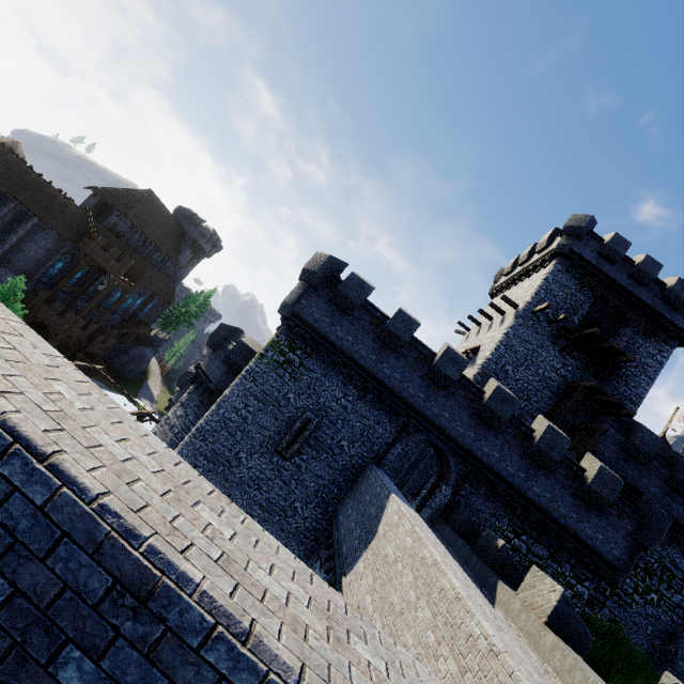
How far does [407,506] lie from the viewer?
10469mm

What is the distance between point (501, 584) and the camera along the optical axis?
10.1 meters

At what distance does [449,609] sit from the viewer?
5207 mm

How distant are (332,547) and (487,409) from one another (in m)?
9.26

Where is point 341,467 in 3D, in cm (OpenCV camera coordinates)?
(-3, 607, 1653)

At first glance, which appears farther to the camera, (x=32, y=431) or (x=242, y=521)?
(x=242, y=521)

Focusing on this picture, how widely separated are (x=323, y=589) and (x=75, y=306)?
53.1 metres

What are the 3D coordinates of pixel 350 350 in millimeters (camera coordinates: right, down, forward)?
(399, 399, 17016)

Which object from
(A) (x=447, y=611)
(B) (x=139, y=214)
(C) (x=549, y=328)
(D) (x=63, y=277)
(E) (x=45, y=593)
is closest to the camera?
(E) (x=45, y=593)

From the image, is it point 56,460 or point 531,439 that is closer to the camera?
point 56,460

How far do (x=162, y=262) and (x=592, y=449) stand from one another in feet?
201

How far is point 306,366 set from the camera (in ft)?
56.6

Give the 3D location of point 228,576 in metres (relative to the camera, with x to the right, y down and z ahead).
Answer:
(-0.55, 1.12, 1.64)

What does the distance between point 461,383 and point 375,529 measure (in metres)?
9.20

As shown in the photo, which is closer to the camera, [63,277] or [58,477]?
[58,477]

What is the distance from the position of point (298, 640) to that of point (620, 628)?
87.6 feet

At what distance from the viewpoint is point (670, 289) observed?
22812 millimetres

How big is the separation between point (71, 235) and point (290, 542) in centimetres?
3969

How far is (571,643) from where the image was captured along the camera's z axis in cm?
850

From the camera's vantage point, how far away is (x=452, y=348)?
16750 mm

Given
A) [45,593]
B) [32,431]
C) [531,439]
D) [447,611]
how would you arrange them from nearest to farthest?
[45,593]
[32,431]
[447,611]
[531,439]

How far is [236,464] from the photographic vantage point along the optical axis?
16344mm

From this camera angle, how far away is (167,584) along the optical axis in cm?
141
